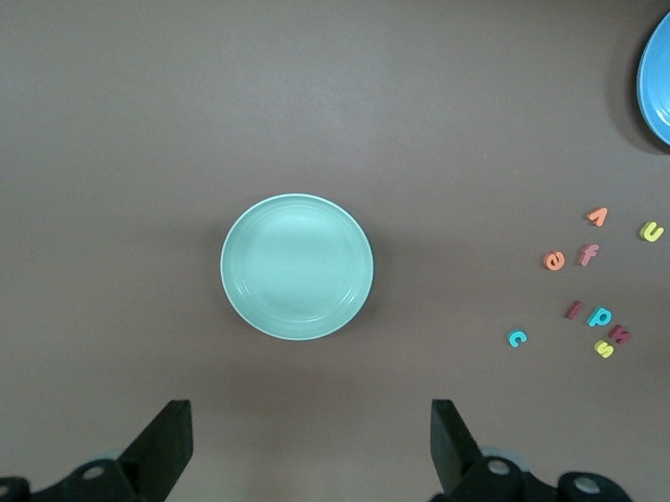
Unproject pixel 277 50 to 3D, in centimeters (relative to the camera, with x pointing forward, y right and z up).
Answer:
(48.7, -7.3, 24.8)

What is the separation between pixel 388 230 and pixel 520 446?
409 millimetres

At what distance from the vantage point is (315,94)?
1.644 feet

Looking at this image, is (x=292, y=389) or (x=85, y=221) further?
(x=292, y=389)

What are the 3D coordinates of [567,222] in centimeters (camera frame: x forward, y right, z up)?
(55.3, 31.5, 4.6)

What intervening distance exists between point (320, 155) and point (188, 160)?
16.7 cm

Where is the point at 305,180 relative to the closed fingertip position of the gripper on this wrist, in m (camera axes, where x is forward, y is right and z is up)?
(0.360, -0.032, 0.159)

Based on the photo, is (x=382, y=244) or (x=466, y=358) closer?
(x=382, y=244)

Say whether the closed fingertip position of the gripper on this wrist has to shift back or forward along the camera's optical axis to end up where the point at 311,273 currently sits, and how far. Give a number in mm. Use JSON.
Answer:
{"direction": "forward", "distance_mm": 384}

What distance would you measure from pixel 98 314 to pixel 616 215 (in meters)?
0.724

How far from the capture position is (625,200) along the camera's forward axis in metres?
0.549

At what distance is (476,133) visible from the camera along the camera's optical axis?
0.520 m

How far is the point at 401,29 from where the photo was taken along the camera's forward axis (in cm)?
48.8

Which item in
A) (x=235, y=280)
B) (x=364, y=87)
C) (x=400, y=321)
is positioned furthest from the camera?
(x=400, y=321)

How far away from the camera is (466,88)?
0.507 metres

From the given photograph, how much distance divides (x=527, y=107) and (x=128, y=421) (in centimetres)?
70.7

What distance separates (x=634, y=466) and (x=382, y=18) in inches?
30.57

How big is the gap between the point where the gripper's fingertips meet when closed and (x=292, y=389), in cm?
45.2

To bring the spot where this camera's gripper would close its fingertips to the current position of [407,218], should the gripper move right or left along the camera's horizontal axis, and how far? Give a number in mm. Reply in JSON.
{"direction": "right", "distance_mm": 103}

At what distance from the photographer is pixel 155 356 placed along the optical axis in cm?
57.1

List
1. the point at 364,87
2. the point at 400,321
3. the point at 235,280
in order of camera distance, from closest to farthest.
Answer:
the point at 364,87
the point at 235,280
the point at 400,321

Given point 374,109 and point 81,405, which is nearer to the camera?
point 374,109

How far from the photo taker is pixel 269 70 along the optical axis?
19.37 inches

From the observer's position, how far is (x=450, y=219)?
0.544 m

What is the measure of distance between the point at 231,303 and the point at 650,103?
0.594m

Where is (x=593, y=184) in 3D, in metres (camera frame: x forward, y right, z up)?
(0.543, 0.344, 0.096)

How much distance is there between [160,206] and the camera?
52.4 centimetres
